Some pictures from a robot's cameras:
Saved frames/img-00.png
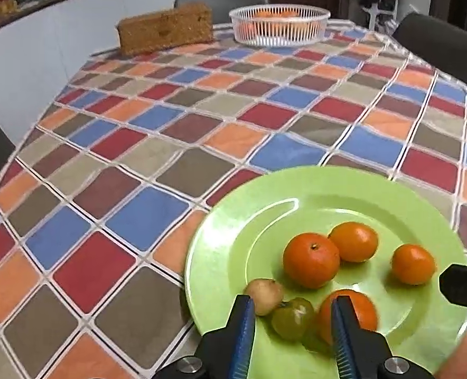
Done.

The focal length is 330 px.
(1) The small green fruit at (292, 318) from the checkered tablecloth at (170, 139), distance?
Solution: 11.7 inches
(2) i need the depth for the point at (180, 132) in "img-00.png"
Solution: 16.8 inches
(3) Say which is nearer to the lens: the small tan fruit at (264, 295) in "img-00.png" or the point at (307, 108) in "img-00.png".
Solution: The small tan fruit at (264, 295) in "img-00.png"
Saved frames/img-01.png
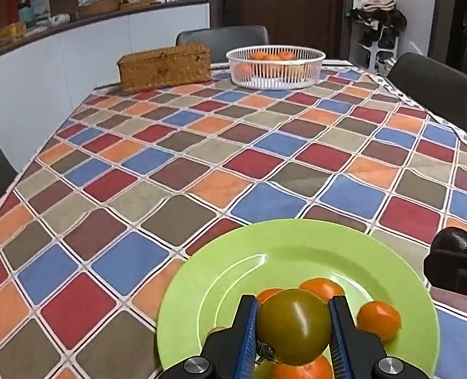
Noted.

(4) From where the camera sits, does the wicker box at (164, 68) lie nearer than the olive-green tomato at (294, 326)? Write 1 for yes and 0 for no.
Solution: 0
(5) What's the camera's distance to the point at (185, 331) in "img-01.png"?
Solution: 8.9 inches
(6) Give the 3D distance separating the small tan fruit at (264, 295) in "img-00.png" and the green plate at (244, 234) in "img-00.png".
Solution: 2.8 inches
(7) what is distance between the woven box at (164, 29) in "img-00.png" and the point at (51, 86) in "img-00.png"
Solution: 44.2 inches
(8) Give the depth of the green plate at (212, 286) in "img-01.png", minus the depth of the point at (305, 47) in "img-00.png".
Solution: -17.5 inches
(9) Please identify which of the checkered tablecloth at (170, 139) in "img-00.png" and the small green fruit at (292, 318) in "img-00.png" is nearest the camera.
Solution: The small green fruit
